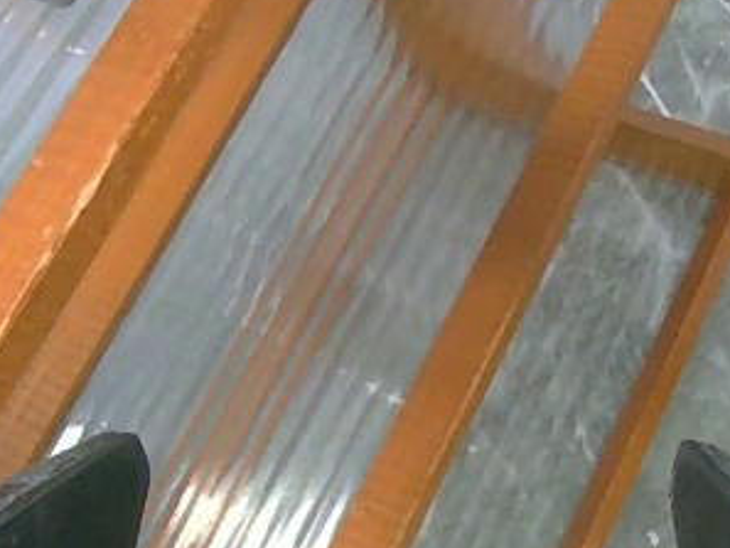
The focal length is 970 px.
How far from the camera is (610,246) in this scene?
0.456 m

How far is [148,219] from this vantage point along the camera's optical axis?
1.099ft

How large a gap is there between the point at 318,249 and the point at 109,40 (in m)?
0.143

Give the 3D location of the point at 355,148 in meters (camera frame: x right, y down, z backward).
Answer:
(-0.003, -0.043, -0.337)

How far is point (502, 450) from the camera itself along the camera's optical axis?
16.99 inches

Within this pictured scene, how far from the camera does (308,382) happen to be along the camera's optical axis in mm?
306

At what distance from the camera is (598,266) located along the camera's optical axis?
0.453 meters

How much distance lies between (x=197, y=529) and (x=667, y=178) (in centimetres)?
28.3

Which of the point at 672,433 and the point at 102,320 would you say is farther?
the point at 672,433

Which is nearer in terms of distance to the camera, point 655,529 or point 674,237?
point 655,529

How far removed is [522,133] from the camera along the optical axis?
0.322 meters

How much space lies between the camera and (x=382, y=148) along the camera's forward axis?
1.099ft

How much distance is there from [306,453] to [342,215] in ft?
0.270

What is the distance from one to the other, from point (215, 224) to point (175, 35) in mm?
158

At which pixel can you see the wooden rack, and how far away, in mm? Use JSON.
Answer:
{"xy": [470, 337], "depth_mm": 288}

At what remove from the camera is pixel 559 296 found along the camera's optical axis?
0.453 metres

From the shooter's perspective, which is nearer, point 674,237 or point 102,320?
point 102,320

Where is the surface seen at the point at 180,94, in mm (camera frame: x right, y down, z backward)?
(-34, -33, -183)
